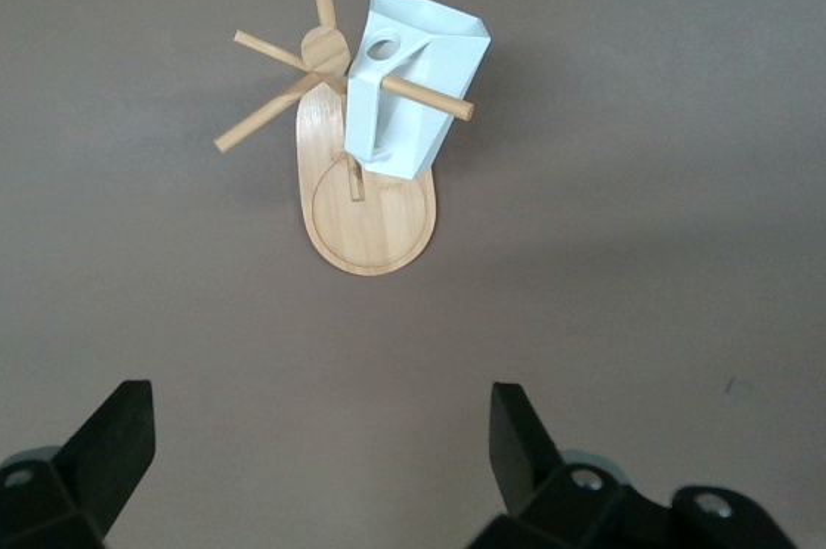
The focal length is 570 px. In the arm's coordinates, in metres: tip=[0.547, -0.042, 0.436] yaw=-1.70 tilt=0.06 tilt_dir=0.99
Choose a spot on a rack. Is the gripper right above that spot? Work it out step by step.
Rack: at (368, 226)
Going straight down, the gripper lands at: (373, 235)
Gap right in the image ≈ -0.004 m
Gap up in the image ≈ 0.010 m
Image right, in the arm's axes = (cos(yaw), sin(yaw)) = (cos(-1.70), sin(-1.70)) = (-0.129, -0.992)
Image up, in the arm's axes = (-sin(yaw), cos(yaw)) = (0.992, -0.129)
Move = gap right × image right + gap up × image up = -0.004 × (-0.129, -0.992) + 0.010 × (0.992, -0.129) = (0.010, 0.003) m
Goal = tip + move = (0.547, -0.042) + (0.010, 0.003) = (0.557, -0.039) m
Distance to move = √(0.010² + 0.003²) = 0.010 m
Lined up (within 0.02 m)? 0.010 < 0.02, so yes
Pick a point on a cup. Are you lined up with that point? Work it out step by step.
Cup: at (401, 139)
Going straight down, the gripper lands at: (373, 235)
Gap right in the image ≈ 0.027 m
Gap up in the image ≈ 0.089 m
Image right, in the arm's axes = (cos(yaw), sin(yaw)) = (cos(-1.70), sin(-1.70)) = (-0.129, -0.992)
Image up, in the arm's axes = (-sin(yaw), cos(yaw)) = (0.992, -0.129)
Move = gap right × image right + gap up × image up = 0.027 × (-0.129, -0.992) + 0.089 × (0.992, -0.129) = (0.085, -0.038) m
Goal = tip + move = (0.547, -0.042) + (0.085, -0.038) = (0.632, -0.080) m
Distance to move = √(0.085² + (-0.038)²) = 0.093 m
Lined up (within 0.02 m)? 0.093 ≥ 0.02, so no
